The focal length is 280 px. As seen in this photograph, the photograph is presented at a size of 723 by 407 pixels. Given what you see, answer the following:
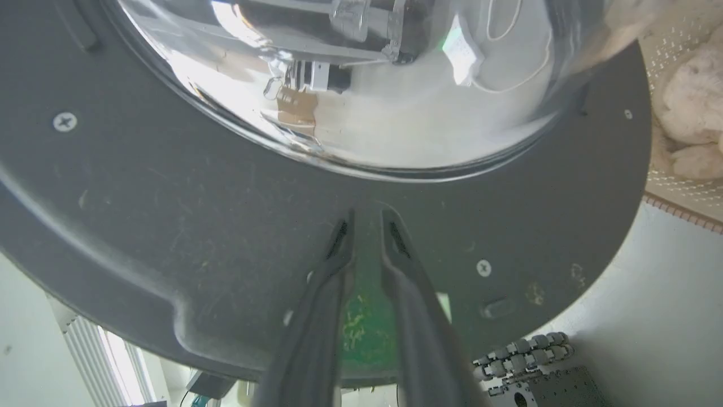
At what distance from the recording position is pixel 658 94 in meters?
0.298

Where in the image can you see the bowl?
(367, 85)

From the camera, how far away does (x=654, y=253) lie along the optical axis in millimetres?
390

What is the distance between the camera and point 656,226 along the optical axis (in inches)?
15.25
